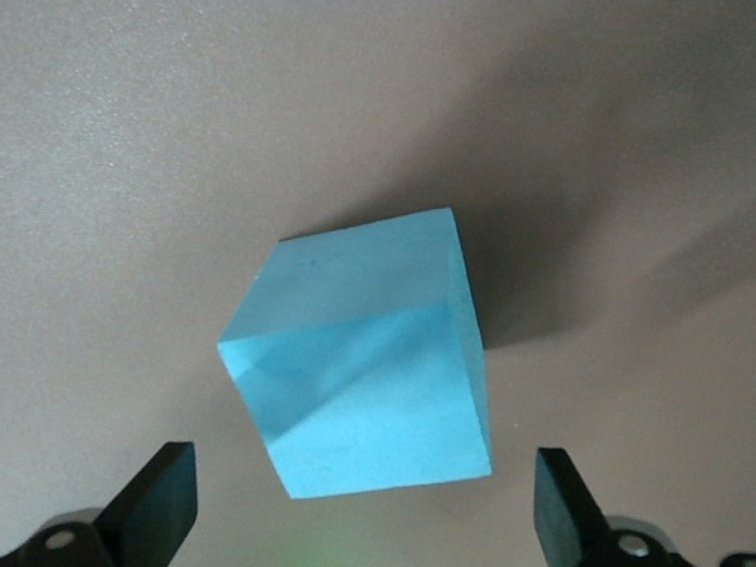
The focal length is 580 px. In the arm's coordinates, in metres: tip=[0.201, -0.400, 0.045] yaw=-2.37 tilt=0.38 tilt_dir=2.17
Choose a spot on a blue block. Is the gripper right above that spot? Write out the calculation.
Blue block: at (349, 346)
Going straight down, the gripper lands at: (366, 475)
Gap right in the picture ≈ -0.003 m
Gap up in the picture ≈ 0.046 m
Picture right, in the arm's axes = (cos(yaw), sin(yaw)) = (cos(-2.37), sin(-2.37)) = (-0.717, -0.697)
Picture up, in the arm's axes = (-sin(yaw), cos(yaw)) = (0.697, -0.717)
Move = gap right * picture right + gap up * picture up = -0.003 * (-0.717, -0.697) + 0.046 * (0.697, -0.717) = (0.034, -0.031) m
Target = tip + move = (0.201, -0.400) + (0.034, -0.031) = (0.235, -0.431) m
Length of the move = sqrt(0.034^2 + (-0.031)^2) = 0.046 m
Lined up (within 0.02 m)? 0.046 >= 0.02, so no
